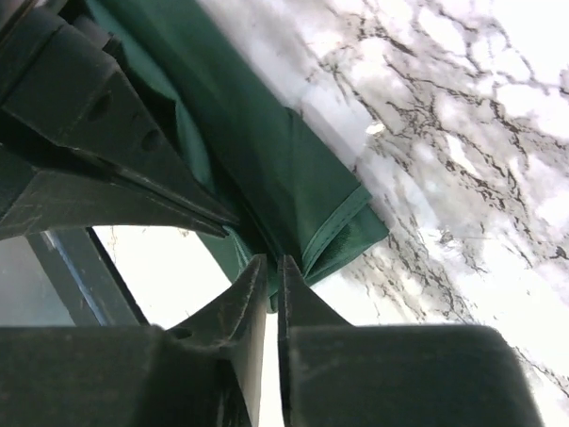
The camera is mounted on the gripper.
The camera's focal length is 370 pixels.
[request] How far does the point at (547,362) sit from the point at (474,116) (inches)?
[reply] 4.4
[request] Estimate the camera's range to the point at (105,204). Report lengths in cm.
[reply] 11.4
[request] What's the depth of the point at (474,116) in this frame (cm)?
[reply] 14.7
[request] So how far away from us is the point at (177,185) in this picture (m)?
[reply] 0.137
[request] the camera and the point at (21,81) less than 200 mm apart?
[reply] yes
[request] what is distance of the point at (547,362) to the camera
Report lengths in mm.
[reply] 159
